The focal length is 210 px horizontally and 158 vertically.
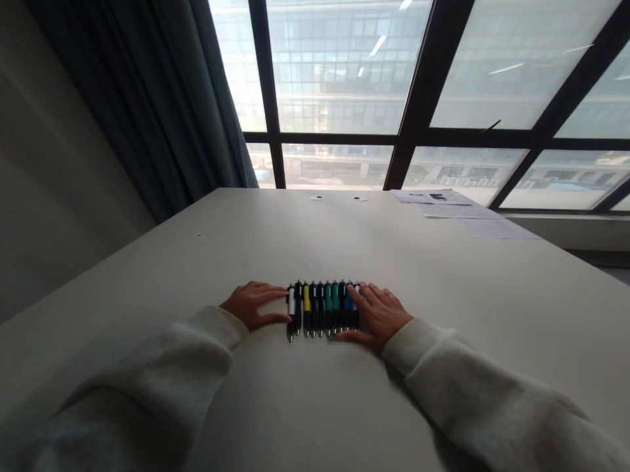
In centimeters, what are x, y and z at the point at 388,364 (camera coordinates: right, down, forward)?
(10.7, 24.6, 29.3)

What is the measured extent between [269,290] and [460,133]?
5.494 ft

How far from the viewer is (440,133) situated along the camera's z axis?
1240 millimetres

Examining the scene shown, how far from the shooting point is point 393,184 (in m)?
1.429

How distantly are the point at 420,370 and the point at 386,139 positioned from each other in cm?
147.4

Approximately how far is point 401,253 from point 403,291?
6.54 inches

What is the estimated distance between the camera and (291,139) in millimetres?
1250

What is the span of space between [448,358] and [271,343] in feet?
0.806

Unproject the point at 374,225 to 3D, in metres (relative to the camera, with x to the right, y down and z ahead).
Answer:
(0.206, -0.047, 0.697)

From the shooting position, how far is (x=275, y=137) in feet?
4.091

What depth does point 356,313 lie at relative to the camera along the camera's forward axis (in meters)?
0.369

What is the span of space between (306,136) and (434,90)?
74.2 centimetres

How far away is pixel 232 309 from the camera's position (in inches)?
13.29

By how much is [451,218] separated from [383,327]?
659mm

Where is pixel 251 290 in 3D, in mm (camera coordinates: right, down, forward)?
(-111, 127, 364)

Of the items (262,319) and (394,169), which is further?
(394,169)

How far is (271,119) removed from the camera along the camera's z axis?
1.204m

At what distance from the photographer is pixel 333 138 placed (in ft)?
4.064

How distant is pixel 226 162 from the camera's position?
1.198 meters
